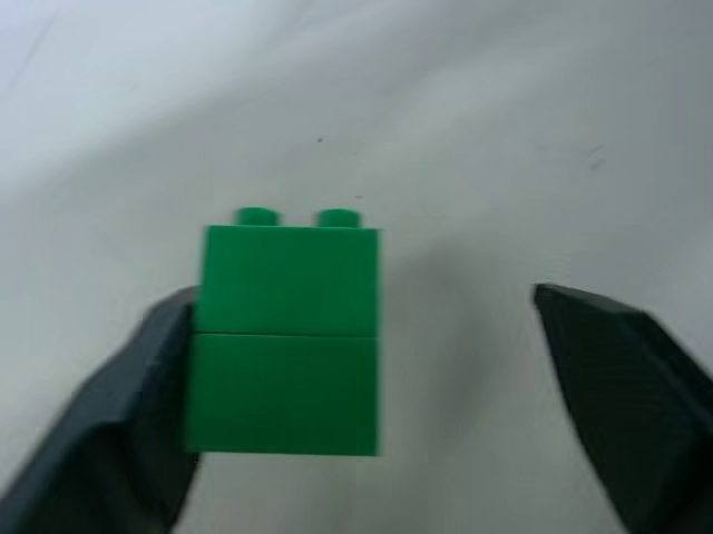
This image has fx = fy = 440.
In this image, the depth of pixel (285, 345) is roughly 72 mm.
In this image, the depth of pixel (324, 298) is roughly 75 mm.
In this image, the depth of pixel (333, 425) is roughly 71 mm.
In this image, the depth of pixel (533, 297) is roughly 100 mm.
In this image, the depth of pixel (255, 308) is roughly 74 mm.
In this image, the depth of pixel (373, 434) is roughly 72 mm.
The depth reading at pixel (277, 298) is 75 mm.
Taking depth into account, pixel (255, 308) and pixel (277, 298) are 4 mm apart.
